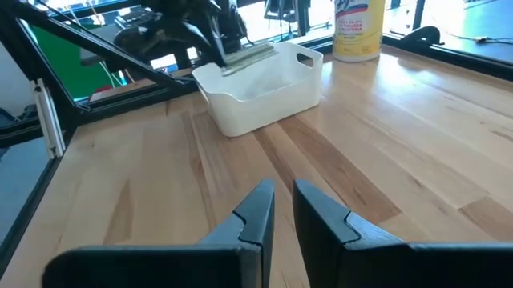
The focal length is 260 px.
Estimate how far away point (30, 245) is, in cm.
29.9
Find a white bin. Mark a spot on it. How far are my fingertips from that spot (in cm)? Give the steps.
Where the fingertips would meet: at (287, 189), depth ~ 10.9 cm
White bin: at (259, 103), depth ~ 38.9 cm
Forward = object depth - fingertip depth = 38.9 - 10.9 = 28.0 cm
Right of the fingertips ~ -1.4 cm
Down from the fingertips ~ -8.1 cm
Distance = sqrt(forward**2 + right**2 + down**2) = sqrt(28.0**2 + (-1.4)**2 + (-8.1)**2) = 29.2 cm
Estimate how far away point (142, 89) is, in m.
0.60
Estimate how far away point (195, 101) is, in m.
0.55
